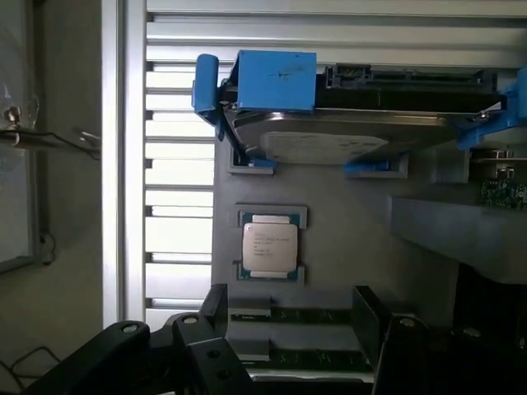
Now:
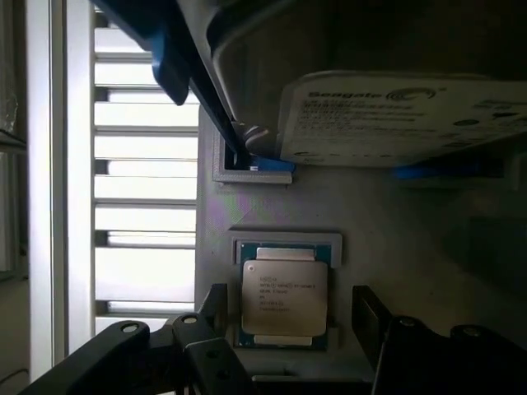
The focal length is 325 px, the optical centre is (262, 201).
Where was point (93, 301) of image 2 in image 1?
[144, 256]
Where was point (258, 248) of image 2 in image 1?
[254, 216]
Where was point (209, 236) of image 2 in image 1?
[222, 208]
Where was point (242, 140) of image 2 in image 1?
[243, 149]
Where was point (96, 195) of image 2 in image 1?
[146, 182]
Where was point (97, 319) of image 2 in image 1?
[147, 266]
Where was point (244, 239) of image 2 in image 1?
[244, 210]
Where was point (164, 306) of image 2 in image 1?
[191, 257]
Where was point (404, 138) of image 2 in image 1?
[325, 150]
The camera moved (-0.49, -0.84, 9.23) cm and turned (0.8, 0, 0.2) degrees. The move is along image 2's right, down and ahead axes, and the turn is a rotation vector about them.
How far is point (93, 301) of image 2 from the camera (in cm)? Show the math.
Same point in image 1: (144, 256)
Lens distortion: small
Corrected for the turn = (144, 256) rotated by (-0.8, 0, -0.2) degrees = (144, 261)
Disparity in x = 144 − 93 = 51 px
Pixels from centre = 144 − 262 = -118 px
Depth = (focal length × move right − pixels from centre × move ahead) / disparity = (325 × (-0.49) − (-118) × 9.23) / 51 = (-159.25 − (-1089.14)) / 51 = 929.89 / 51 = 18.2 cm
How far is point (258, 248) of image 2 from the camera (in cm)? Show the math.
Same point in image 1: (254, 216)
Lens distortion: small
Corrected for the turn = (254, 216) rotated by (-0.8, 0, -0.2) degrees = (254, 221)
Disparity in y = 221 − 248 = -27 px
Pixels from centre = 221 − 201 = 20 px
Depth = (focal length × move down − pixels from centre × move ahead) / disparity = (325 × (-0.84) − 20 × 9.23) / (-27) = (-273 − 184.6) / (-27) = -457.6 / (-27) = 16.9 cm
